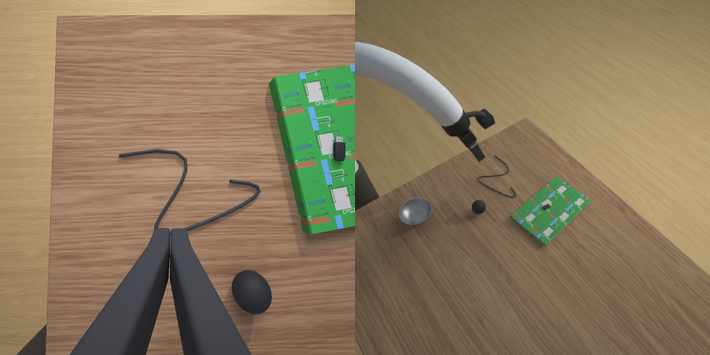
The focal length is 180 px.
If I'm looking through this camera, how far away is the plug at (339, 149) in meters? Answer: about 0.211 m
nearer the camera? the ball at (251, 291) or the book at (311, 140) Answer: the ball
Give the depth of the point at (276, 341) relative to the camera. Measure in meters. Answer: about 0.208 m
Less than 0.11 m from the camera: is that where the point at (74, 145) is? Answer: no
